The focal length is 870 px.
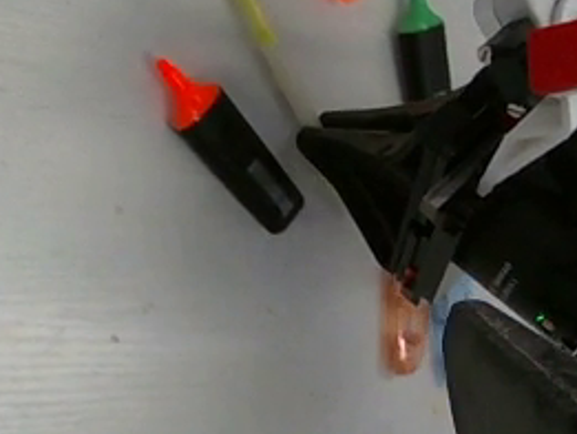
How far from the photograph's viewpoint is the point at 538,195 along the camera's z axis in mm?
316

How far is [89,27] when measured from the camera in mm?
347

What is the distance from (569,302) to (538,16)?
10.8 cm

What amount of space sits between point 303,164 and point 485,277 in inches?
4.76

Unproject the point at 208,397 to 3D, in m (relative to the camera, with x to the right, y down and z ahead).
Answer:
(-0.038, 0.084, 0.404)

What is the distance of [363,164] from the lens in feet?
1.208

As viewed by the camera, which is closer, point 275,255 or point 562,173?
point 562,173

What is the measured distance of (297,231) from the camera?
1.390 feet

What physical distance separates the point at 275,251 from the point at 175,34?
0.373ft

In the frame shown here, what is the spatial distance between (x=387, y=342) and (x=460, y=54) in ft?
0.526

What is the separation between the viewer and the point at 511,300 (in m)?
0.330

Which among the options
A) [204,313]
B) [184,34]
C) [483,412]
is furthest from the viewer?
[204,313]

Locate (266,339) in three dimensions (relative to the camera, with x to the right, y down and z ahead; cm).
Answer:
(-1.1, 5.9, 42.0)

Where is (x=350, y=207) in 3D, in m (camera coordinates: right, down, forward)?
(0.028, -0.004, 0.400)

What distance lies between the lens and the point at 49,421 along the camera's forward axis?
35.6 cm

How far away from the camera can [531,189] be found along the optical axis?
31.7 centimetres

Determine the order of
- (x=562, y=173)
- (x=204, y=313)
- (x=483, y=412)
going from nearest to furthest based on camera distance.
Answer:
(x=483, y=412), (x=562, y=173), (x=204, y=313)

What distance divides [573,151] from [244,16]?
15.9 cm

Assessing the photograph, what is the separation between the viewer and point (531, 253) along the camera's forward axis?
0.317 meters

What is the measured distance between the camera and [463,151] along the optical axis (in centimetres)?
31.2

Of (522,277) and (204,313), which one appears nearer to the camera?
(522,277)
